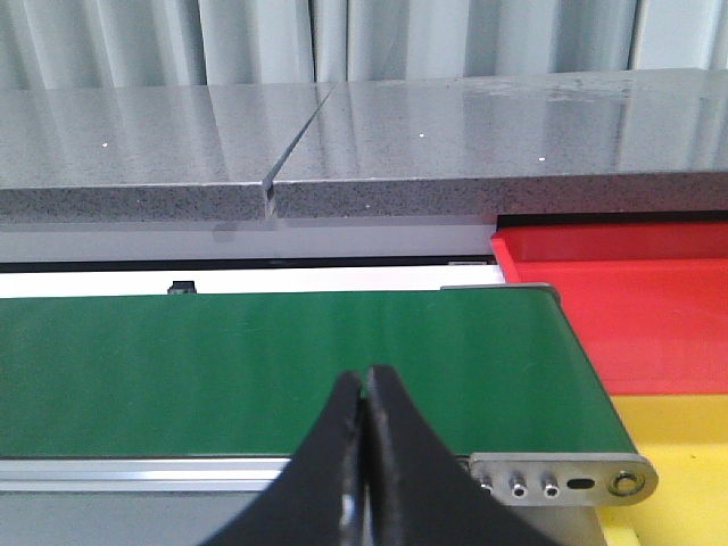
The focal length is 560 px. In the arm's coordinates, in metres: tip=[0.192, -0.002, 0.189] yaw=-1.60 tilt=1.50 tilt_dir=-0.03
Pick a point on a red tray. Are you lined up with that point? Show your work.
Red tray: at (613, 297)
Going straight down, the gripper lands: below the image
Gap right in the image: about 0.207 m
Gap up in the image: about 0.344 m
Image right, in the arm's axes = (cos(yaw), sin(yaw)) = (cos(-1.60), sin(-1.60)) = (-0.029, -1.000)
Image up, in the arm's axes = (-sin(yaw), cos(yaw)) = (1.000, -0.029)
Move = gap right * image right + gap up * image up = 0.207 * (-0.029, -1.000) + 0.344 * (1.000, -0.029) = (0.338, -0.217) m
Target = tip + move = (0.192, -0.002) + (0.338, -0.217) = (0.530, -0.219) m
Length of the move = sqrt(0.338^2 + (-0.217)^2) = 0.402 m
Lined up (within 0.02 m)? 0.402 >= 0.02, so no
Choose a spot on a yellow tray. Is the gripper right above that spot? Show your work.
Yellow tray: at (683, 431)
Going straight down, the gripper lands: below the image
Gap right in the image: about 0.177 m
Gap up in the image: about 0.170 m
Image right, in the arm's axes = (cos(yaw), sin(yaw)) = (cos(-1.60), sin(-1.60)) = (-0.029, -1.000)
Image up, in the arm's axes = (-sin(yaw), cos(yaw)) = (1.000, -0.029)
Move = gap right * image right + gap up * image up = 0.177 * (-0.029, -1.000) + 0.170 * (1.000, -0.029) = (0.165, -0.182) m
Target = tip + move = (0.192, -0.002) + (0.165, -0.182) = (0.357, -0.184) m
Length of the move = sqrt(0.165^2 + (-0.182)^2) = 0.246 m
Lined up (within 0.02 m)? 0.246 >= 0.02, so no
